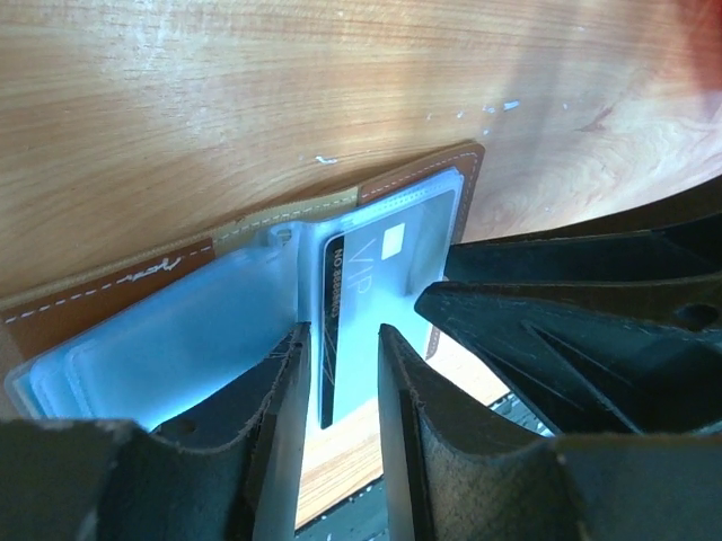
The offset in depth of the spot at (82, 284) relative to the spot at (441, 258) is -0.08 meters.
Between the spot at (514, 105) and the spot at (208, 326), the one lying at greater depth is the spot at (514, 105).
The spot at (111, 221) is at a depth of 0.10 meters.
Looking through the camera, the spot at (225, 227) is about 0.12 meters away.
